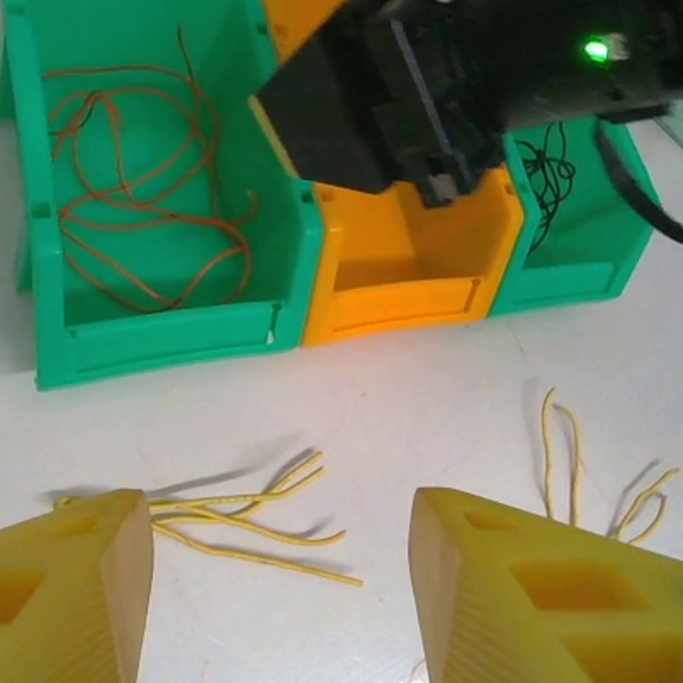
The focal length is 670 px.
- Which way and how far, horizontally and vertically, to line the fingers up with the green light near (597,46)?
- Right: 8.1 centimeters; up: 5.1 centimeters.
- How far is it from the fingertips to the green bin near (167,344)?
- 19.8 centimeters.
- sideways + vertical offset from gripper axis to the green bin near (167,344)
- Left: 4.7 centimeters; down: 7.9 centimeters.
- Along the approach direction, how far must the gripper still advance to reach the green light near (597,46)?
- 10.9 centimeters.
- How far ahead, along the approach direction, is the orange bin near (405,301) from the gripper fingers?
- 23.3 centimeters.
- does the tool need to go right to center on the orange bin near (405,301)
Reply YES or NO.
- YES.
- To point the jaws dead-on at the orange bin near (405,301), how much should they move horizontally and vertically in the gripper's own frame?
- Right: 6.6 centimeters; down: 8.8 centimeters.
